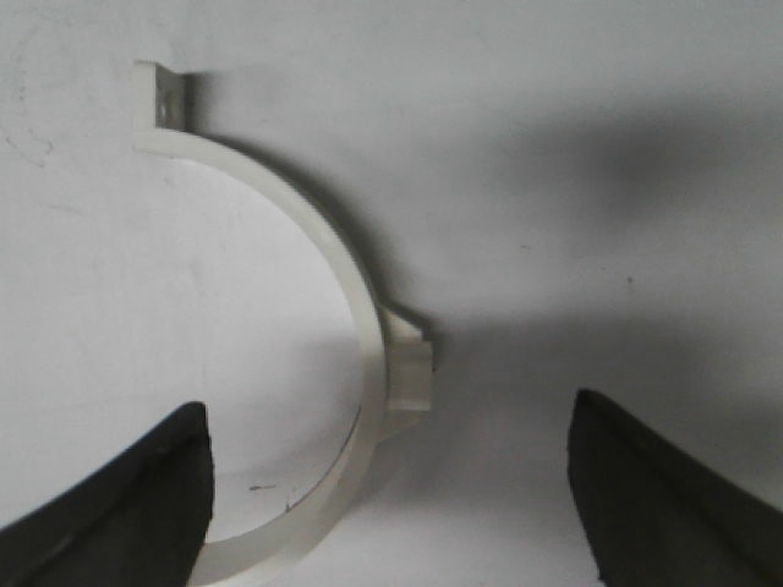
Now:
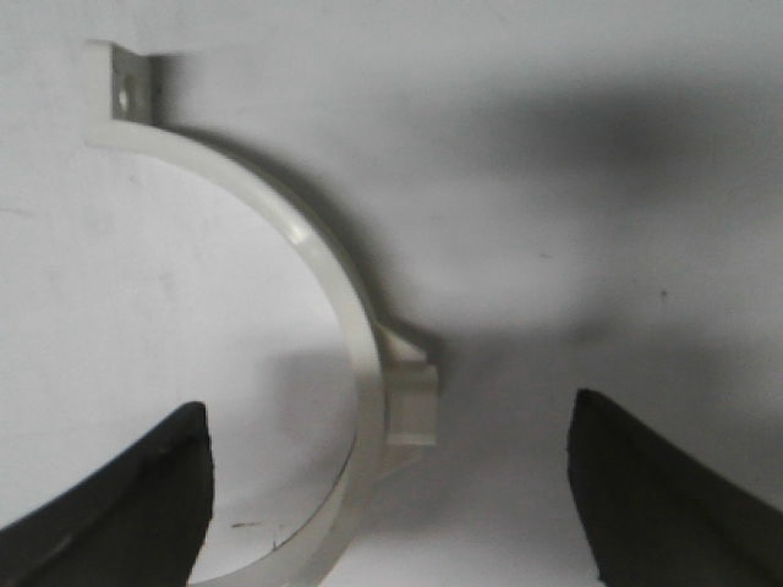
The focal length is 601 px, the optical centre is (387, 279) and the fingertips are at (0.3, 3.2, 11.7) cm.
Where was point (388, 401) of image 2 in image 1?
[389, 373]
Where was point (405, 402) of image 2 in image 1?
[403, 372]
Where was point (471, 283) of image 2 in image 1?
[463, 270]
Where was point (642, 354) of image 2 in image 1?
[623, 338]
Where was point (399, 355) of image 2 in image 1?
[398, 331]
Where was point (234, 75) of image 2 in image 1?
[257, 91]
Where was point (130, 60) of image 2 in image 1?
[168, 78]
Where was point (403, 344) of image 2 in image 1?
[401, 322]
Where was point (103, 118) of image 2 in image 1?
[147, 127]
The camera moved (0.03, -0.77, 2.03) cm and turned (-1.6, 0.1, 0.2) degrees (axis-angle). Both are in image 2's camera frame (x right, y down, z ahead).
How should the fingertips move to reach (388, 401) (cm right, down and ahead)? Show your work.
Same point in image 1: (389, 373)
Lens distortion: small
Without the rotation = (389, 373) rotated by (1.6, -0.1, -0.2) degrees = (388, 356)
Parallax in y = 356 - 401 = -45 px
Pixels from centre = 356 - 279 = 77 px
Depth = (focal length * move down - pixels from centre * move ahead) / parallax = (601 * (-0.77) - 77 * 2.03) / (-45) = (-462.77 - 156.31) / (-45) = -619.08 / (-45) = 13.8 cm
Right of the camera = (x - centre x) * depth / focal length = (388 - 387) * 13.8 / 601 = 0.0 cm
Down from the camera = (y - centre y) * depth / focal length = (401 - 279) * 13.8 / 601 = 2.8 cm
From the fingertips = (right, down, depth) - fingertips = (0.0, 2.8, 13.8) - (0.3, 3.2, 11.7) = (-0.3, -0.4, 2.1) cm
Would the fingertips close on that exact spot? no
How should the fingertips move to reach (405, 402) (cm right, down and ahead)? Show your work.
Same point in image 1: (403, 372)
Lens distortion: small
Without the rotation = (403, 372) rotated by (1.6, -0.1, -0.2) degrees = (402, 355)
Parallax in y = 355 - 402 = -47 px
Pixels from centre = 355 - 279 = 76 px
Depth = (focal length * move down - pixels from centre * move ahead) / parallax = (601 * (-0.77) - 76 * 2.03) / (-47) = (-462.77 - 154.28) / (-47) = -617.05 / (-47) = 13.1 cm
Right of the camera = (x - centre x) * depth / focal length = (405 - 387) * 13.1 / 601 = 0.4 cm
Down from the camera = (y - centre y) * depth / focal length = (402 - 279) * 13.1 / 601 = 2.7 cm
From the fingertips = (right, down, depth) - fingertips = (0.4, 2.7, 13.1) - (0.3, 3.2, 11.7) = (0.1, -0.5, 1.4) cm
Would the fingertips close on that exact spot? no
